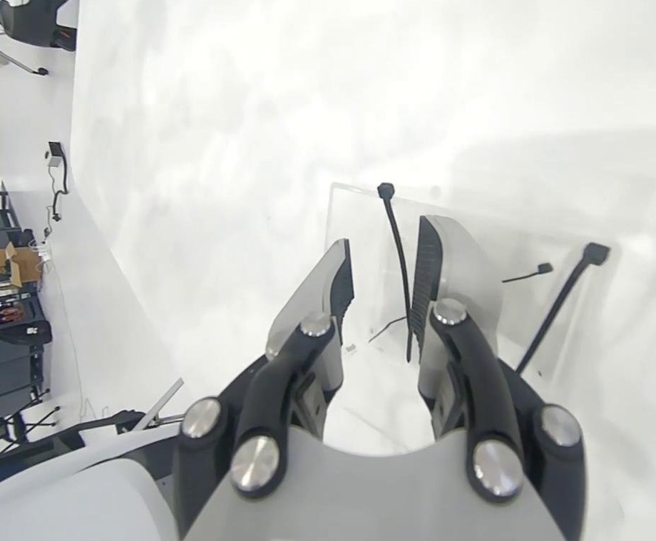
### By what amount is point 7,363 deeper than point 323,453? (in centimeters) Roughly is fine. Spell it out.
Four hundred eighty-three centimetres

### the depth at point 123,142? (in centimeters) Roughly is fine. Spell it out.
Thirty-five centimetres

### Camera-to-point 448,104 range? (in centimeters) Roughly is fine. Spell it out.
Thirteen centimetres

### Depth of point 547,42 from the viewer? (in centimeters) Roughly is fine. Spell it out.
Ten centimetres

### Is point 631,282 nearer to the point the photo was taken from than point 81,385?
Yep

